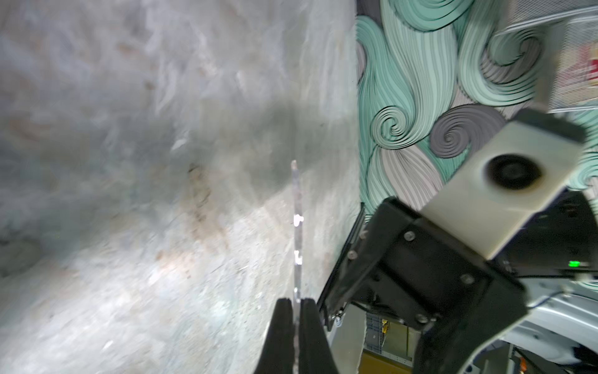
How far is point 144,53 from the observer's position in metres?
0.118

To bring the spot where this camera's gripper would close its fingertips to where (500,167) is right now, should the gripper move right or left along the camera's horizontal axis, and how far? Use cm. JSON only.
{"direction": "right", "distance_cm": 11.6}

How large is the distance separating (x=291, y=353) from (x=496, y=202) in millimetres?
140

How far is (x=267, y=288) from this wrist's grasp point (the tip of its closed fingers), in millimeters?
150

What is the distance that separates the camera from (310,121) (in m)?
0.317

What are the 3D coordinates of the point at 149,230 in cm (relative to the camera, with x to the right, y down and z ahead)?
(-8.6, 2.2, 12.4)

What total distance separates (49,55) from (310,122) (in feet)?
0.861

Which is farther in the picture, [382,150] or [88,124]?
[382,150]

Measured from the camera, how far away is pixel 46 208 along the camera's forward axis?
0.088 meters

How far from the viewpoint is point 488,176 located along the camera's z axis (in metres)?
0.123

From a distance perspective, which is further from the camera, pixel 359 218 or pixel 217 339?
pixel 359 218

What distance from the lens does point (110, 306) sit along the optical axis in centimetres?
10.9

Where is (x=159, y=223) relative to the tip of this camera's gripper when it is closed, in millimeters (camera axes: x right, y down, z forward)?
(-84, -32, 34)

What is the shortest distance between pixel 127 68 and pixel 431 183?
715 millimetres

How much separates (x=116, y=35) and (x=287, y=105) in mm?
170

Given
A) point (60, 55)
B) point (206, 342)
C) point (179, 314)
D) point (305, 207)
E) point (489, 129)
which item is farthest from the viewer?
point (489, 129)

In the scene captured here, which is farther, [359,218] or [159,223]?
[359,218]

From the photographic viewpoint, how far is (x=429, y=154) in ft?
1.969

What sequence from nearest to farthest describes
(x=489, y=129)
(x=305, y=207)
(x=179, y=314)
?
(x=179, y=314) < (x=305, y=207) < (x=489, y=129)

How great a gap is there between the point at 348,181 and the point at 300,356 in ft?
1.573

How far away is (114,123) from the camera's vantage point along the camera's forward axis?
0.108m

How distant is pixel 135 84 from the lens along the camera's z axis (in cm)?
11.5

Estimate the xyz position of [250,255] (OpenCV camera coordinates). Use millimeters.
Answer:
(-44, 59, 206)

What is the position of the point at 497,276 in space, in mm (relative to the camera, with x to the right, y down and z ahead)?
(123, 48, 126)

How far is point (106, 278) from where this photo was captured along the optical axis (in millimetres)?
107

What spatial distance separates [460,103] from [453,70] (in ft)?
0.248

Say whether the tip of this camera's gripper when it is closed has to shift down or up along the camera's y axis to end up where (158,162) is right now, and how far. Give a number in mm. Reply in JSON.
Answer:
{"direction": "up", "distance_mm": 66}
